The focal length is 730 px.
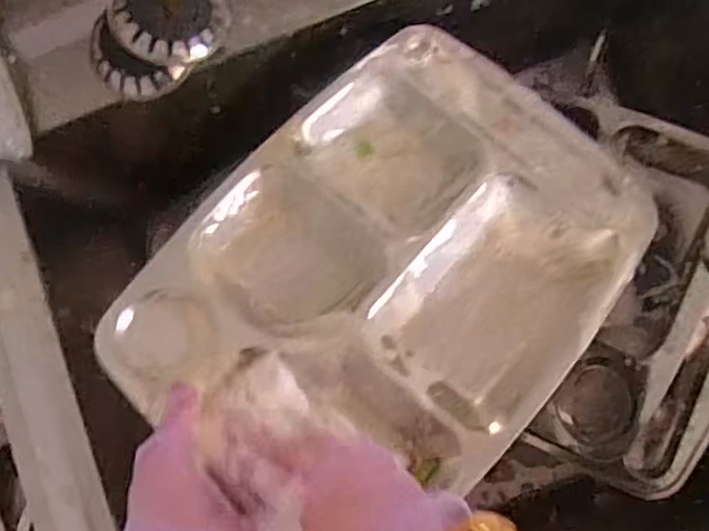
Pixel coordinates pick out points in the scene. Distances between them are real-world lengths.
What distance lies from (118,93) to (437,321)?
0.276m

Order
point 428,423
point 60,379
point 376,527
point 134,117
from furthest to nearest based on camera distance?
point 134,117 → point 60,379 → point 428,423 → point 376,527

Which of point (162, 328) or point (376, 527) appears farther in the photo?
point (162, 328)

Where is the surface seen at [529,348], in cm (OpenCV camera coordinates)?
(11.8, 5.6, 48.4)

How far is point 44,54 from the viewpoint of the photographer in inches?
21.05

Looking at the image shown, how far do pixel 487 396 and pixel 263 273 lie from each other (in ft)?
0.566

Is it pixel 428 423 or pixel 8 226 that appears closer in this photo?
pixel 428 423

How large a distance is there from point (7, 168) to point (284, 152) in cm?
19.6

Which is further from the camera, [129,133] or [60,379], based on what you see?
[129,133]

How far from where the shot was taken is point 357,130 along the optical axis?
533 mm

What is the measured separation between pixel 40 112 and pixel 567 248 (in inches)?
15.42

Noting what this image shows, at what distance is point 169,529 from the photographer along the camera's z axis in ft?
1.293

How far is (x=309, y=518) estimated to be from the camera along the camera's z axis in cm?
38.9

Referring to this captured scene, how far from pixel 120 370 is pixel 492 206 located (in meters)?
0.268

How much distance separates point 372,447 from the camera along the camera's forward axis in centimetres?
44.3

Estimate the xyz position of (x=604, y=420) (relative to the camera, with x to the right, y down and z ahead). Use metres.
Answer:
(0.179, 0.111, 0.514)

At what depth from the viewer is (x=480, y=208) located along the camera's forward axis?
1.652ft

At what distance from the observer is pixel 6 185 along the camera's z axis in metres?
0.524

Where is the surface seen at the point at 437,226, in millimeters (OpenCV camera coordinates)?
(57, -27, 495)

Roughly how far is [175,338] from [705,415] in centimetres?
35.1

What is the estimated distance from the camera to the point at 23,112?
51.8cm

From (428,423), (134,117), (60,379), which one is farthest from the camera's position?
(134,117)

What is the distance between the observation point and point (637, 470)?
0.500 metres
